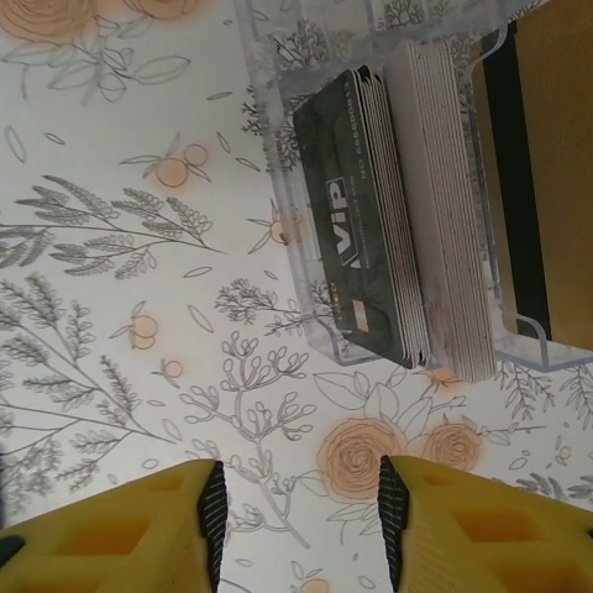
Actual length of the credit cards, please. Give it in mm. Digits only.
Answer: 86
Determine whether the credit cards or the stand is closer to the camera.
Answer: credit cards
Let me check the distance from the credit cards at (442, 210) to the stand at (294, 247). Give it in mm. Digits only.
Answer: 79
